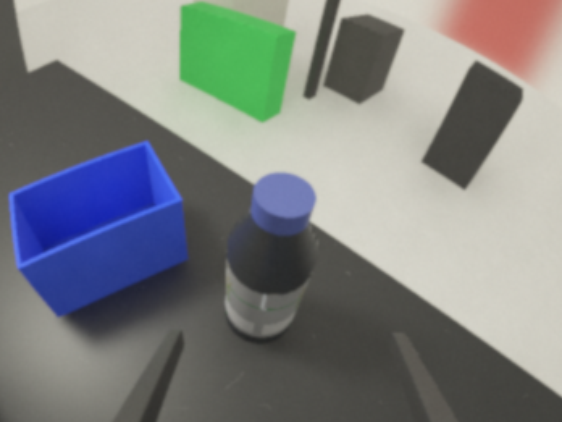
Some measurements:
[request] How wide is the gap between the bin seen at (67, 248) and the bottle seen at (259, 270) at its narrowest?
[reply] 5.0 cm
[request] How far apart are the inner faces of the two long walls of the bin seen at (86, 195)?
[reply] 6.9 cm
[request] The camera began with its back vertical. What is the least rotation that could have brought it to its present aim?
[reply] 47°
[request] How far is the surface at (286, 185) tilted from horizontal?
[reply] 0°
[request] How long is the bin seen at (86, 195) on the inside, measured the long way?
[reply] 11.6 cm
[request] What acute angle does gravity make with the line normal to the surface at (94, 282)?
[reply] 90°
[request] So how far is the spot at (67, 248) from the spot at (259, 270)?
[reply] 12.7 cm
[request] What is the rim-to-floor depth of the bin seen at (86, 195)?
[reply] 6.9 cm
